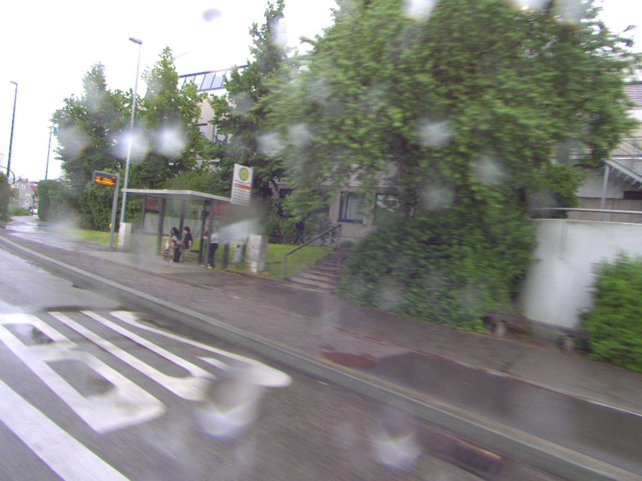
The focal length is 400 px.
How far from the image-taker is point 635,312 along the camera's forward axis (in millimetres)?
6734

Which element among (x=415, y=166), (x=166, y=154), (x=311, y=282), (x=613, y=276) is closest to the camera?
(x=613, y=276)

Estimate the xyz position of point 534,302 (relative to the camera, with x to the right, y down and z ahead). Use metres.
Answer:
(5.07, 1.41, 9.13)

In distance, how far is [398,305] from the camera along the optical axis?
9457mm

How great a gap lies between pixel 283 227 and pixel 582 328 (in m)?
15.0

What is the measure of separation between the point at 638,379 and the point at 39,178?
47.7m

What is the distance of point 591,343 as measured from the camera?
800 cm

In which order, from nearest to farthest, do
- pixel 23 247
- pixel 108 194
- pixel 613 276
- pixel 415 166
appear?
pixel 613 276
pixel 415 166
pixel 23 247
pixel 108 194

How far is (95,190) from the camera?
29399 mm

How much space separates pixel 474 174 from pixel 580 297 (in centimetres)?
365

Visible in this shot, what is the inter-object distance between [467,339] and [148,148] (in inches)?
945

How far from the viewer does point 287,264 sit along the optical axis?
13.6 m

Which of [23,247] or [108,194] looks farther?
[108,194]

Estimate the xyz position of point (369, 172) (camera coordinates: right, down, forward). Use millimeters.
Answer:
(1057, -1392, 8461)

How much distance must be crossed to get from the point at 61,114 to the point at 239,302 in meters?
31.1

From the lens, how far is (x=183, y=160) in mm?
27531

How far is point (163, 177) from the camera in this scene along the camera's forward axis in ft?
89.3

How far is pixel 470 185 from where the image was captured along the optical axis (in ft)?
28.3

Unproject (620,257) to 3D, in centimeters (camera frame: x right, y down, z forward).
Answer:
(636, 36, 811)

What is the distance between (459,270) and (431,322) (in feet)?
4.22

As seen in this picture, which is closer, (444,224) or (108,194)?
(444,224)

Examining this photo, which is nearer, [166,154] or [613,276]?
[613,276]

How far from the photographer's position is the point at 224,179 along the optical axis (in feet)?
79.5
